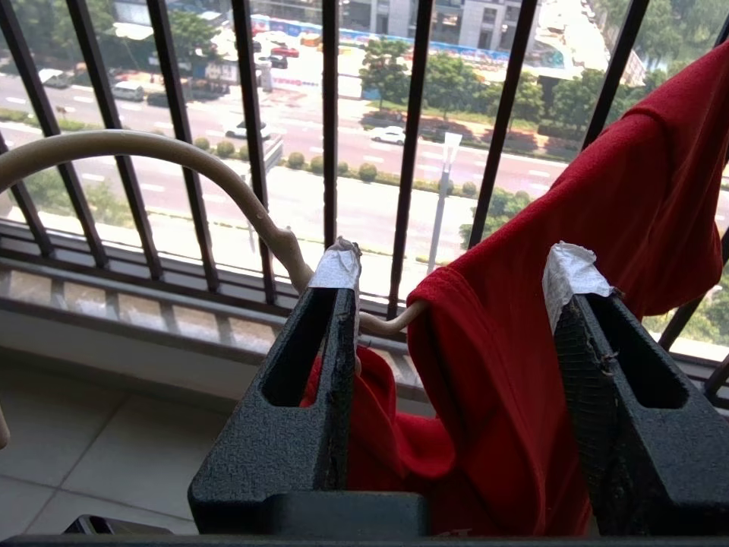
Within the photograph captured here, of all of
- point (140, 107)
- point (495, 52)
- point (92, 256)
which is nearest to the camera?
point (495, 52)

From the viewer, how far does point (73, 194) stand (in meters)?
1.05

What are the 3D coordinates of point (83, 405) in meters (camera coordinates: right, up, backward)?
(-0.662, -0.313, -1.237)

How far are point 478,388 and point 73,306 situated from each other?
1161 mm

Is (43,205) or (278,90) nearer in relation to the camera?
(278,90)

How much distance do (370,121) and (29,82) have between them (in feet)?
2.04

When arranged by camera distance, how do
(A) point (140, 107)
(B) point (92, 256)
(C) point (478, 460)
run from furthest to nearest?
(B) point (92, 256)
(A) point (140, 107)
(C) point (478, 460)

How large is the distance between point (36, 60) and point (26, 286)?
0.49 m

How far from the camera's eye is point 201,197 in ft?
3.20

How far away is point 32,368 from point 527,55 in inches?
53.20

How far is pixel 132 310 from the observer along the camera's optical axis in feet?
3.62

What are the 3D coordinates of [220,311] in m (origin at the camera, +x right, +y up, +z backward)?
(-0.304, -0.080, -1.090)

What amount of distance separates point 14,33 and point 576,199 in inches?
40.37

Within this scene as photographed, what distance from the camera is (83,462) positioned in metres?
1.13

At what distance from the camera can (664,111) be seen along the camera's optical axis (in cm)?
16.1

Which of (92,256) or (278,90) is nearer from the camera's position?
(278,90)

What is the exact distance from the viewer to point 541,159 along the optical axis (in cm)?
74.5

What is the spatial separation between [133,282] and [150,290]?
44mm

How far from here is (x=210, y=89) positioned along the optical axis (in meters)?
0.83

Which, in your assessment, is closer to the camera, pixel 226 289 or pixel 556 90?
pixel 556 90

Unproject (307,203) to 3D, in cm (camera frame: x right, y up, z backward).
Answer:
(-10.3, 13.0, -92.5)

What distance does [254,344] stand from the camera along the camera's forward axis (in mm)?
1044

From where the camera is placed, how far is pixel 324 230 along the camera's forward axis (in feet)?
3.08
